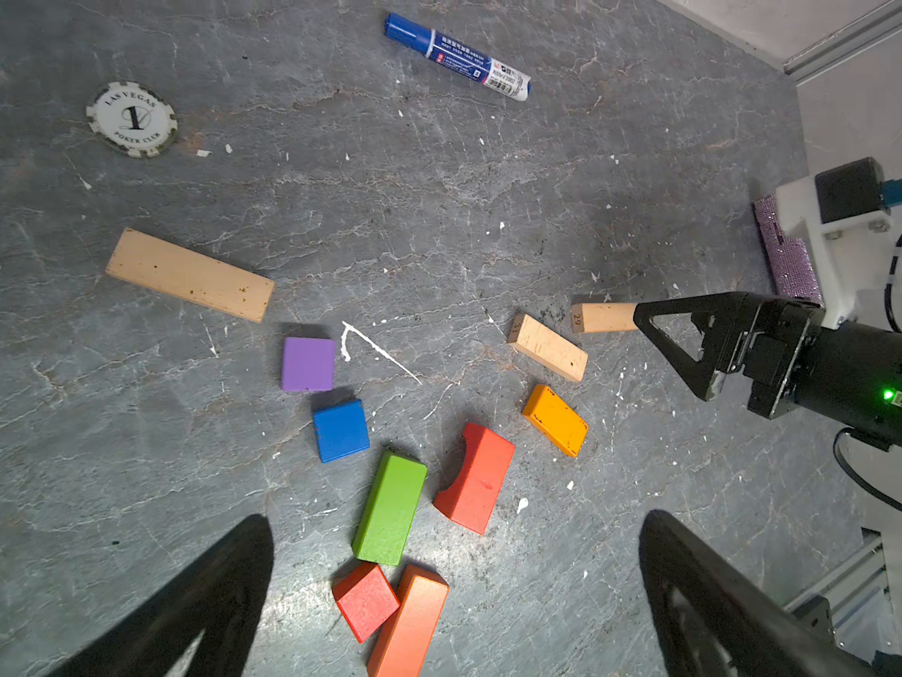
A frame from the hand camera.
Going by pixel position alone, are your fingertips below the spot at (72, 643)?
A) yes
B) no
B
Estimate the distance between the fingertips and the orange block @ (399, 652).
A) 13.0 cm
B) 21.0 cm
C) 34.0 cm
B
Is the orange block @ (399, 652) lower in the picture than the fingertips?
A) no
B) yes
B
